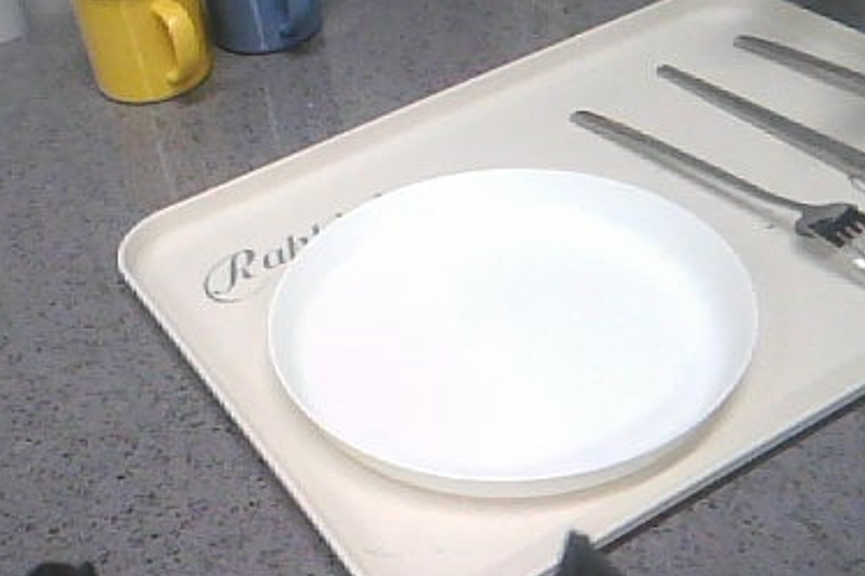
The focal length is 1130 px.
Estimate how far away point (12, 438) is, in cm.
44.2
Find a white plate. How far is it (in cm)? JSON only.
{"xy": [498, 334], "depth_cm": 44.4}
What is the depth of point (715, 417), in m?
0.402
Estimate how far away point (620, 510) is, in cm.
37.6
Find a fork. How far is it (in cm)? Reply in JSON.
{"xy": [838, 225], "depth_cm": 45.6}
